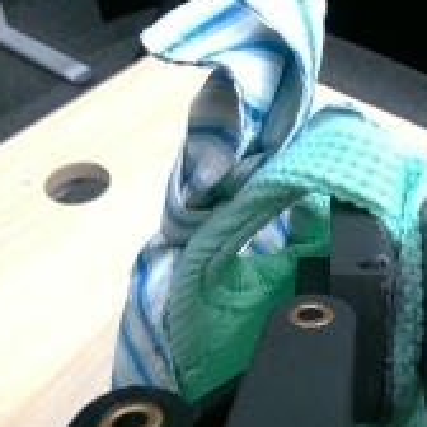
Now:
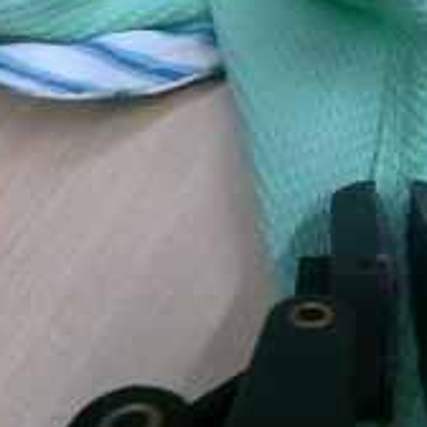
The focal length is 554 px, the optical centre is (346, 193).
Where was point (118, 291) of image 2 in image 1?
out of view
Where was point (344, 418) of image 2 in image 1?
on the gripper
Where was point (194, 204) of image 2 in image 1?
out of view
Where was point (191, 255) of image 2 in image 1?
out of view
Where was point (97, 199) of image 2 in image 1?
out of view
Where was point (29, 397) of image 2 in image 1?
out of view
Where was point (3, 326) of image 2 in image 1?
out of view
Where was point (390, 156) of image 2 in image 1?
out of view
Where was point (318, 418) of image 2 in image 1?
on the gripper
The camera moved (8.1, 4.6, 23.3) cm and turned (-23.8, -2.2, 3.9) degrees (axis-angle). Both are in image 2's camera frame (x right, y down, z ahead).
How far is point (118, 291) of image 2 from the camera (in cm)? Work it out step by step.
In image 1: out of view, so can't triangulate
Depth ≈ 11.1 cm
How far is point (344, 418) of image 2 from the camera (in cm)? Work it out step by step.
In image 1: it moves with the camera, so can't triangulate
Depth ≈ 5.4 cm
